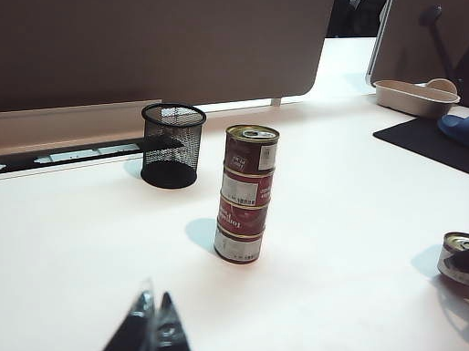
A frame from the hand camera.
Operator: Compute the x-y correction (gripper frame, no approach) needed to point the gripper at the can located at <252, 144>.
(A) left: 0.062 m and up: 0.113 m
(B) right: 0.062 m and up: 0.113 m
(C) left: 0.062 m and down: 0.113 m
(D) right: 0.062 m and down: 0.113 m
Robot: D
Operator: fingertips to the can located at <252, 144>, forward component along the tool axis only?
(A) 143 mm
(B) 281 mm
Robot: B
